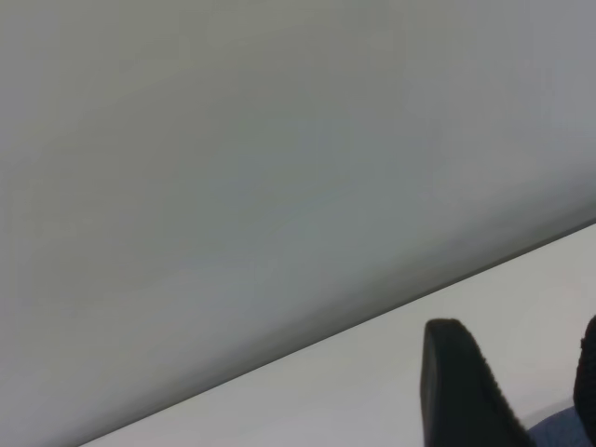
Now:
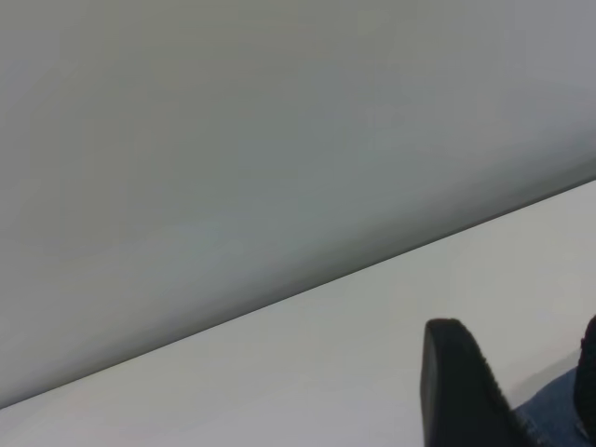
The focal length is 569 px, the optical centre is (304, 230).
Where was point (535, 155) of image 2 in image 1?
[535, 201]
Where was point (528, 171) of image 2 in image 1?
[530, 216]
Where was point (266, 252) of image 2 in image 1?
[279, 304]
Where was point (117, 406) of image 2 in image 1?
out of view
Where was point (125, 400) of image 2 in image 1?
out of view
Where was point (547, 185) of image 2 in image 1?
[549, 228]
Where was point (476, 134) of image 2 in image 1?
[476, 183]
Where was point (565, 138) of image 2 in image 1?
[563, 183]
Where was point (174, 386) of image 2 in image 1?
out of view
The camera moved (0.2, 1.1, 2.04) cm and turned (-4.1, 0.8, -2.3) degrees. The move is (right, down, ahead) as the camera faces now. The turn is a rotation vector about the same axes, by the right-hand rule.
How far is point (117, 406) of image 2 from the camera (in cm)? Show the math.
In image 1: out of view, so can't triangulate
Depth by eye ≈ 53.7 cm
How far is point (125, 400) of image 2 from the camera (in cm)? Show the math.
In image 1: out of view, so can't triangulate
Depth by eye ≈ 54.0 cm
